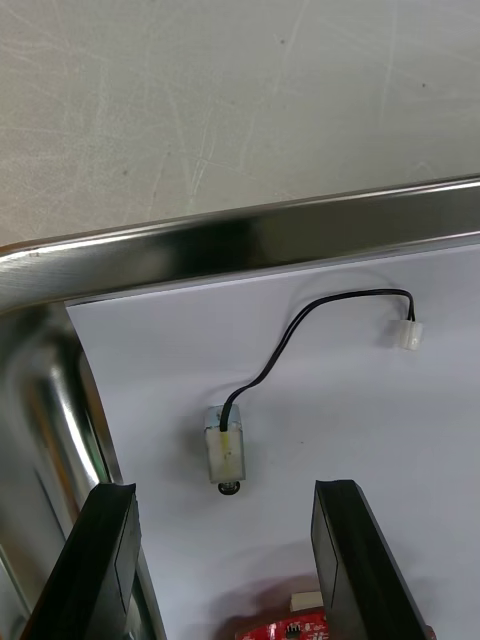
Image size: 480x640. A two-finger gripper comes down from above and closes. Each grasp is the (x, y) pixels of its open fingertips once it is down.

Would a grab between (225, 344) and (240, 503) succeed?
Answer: Yes

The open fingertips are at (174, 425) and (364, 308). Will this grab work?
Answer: No

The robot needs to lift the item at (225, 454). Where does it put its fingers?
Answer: [[167, 435], [277, 427]]

